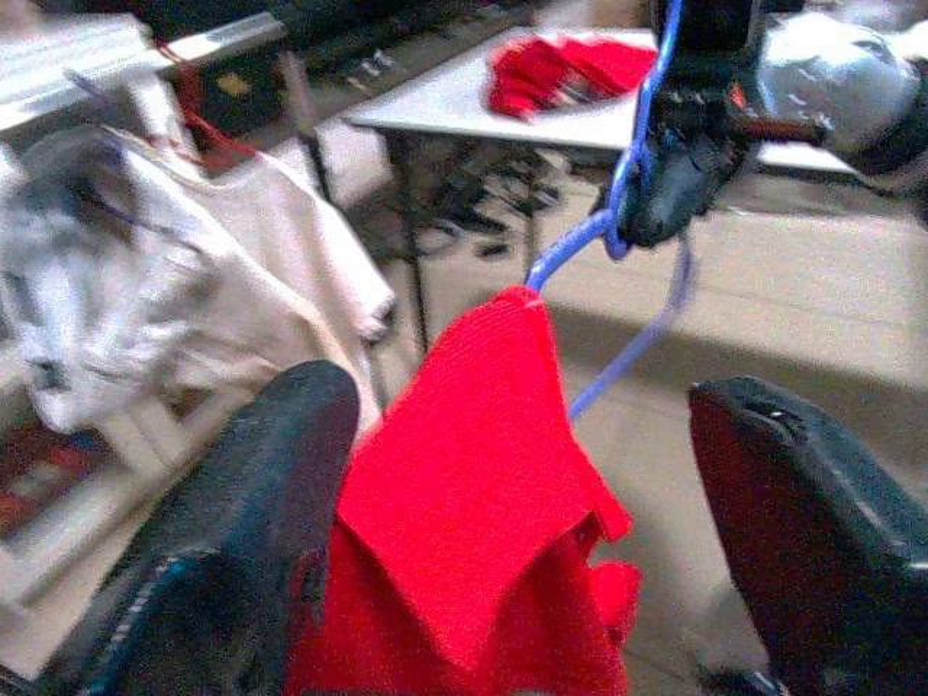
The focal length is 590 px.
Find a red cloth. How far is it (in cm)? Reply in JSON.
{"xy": [540, 76], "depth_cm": 89.1}
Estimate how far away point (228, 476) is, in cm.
6.4
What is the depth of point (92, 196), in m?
0.668
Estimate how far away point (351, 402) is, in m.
0.096
